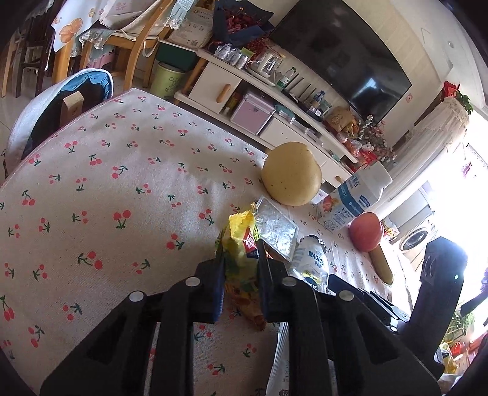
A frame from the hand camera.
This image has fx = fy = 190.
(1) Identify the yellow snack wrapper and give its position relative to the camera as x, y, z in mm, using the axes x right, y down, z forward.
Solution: (-1, 21, 107)
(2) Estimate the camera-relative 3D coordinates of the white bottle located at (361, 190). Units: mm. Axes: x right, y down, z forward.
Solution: (174, -12, 229)
